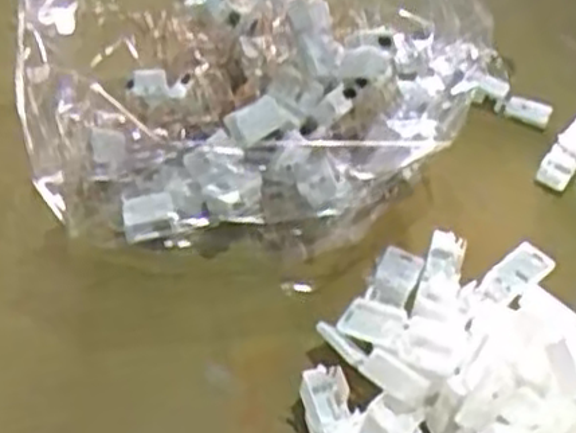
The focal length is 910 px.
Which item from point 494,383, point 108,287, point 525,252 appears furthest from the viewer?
point 525,252

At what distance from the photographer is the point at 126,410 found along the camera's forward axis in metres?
0.374

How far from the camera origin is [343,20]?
52.9cm

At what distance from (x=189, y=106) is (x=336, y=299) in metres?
0.124

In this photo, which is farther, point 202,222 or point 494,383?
point 202,222

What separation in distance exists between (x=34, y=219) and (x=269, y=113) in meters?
0.131

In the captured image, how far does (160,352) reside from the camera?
0.401 metres

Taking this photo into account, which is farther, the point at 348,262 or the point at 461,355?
the point at 348,262

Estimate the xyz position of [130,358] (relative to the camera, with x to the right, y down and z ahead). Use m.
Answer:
(-0.069, 0.062, 0.397)

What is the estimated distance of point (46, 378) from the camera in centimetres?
38.0

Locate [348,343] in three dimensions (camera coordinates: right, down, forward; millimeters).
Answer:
(27, 56, 405)

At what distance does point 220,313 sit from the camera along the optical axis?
42.4 centimetres

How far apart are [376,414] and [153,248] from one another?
0.138 metres

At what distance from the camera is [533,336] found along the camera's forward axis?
379mm

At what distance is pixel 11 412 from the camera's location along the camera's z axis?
36.7 centimetres

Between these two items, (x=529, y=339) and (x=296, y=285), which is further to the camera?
(x=296, y=285)

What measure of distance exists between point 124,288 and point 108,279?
0.033 feet

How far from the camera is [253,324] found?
0.423 meters

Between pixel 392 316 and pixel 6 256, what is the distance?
0.182 meters

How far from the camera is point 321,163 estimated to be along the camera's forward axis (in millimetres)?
450

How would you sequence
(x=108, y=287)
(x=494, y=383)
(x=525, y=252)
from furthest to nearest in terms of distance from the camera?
(x=525, y=252), (x=108, y=287), (x=494, y=383)

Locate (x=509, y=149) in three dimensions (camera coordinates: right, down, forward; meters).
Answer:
(0.133, -0.040, 0.552)

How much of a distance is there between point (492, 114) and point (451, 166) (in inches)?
2.47
